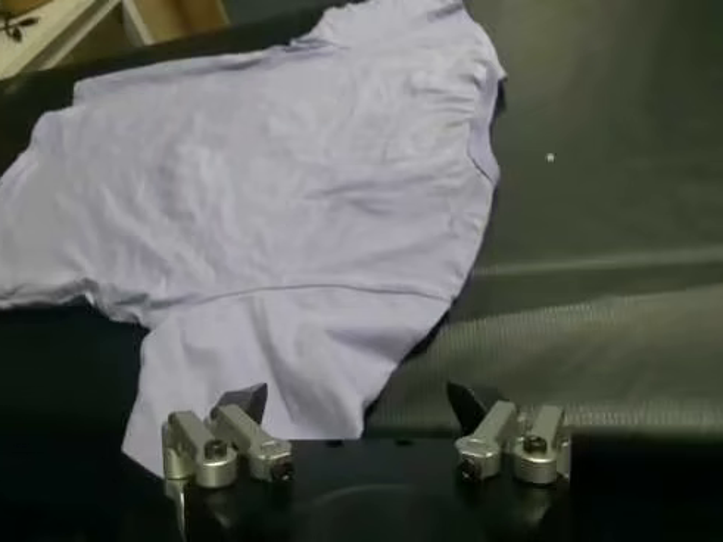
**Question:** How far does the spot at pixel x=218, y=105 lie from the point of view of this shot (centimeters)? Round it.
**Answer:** 50

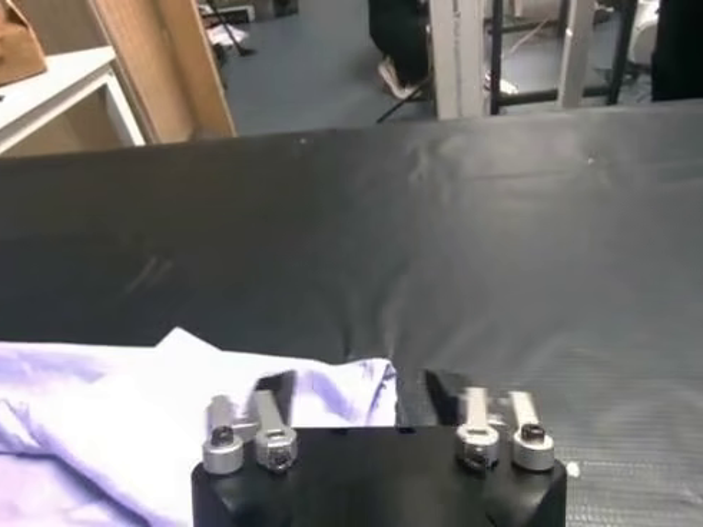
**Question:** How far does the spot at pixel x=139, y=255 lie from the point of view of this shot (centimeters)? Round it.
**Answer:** 42

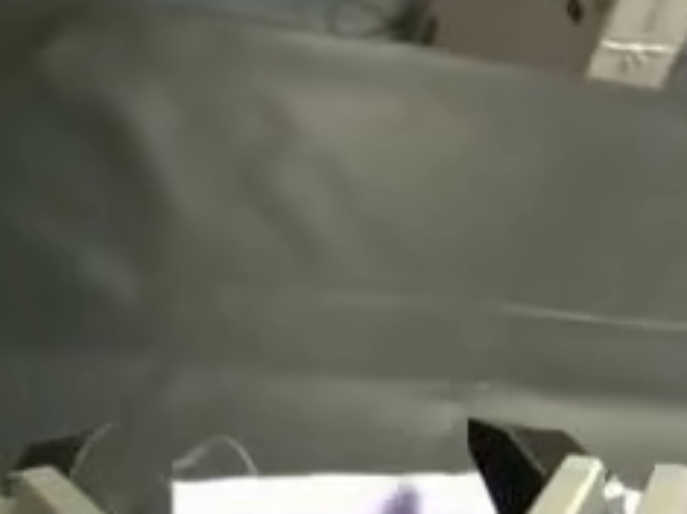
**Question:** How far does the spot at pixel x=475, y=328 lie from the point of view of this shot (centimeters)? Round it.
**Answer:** 31

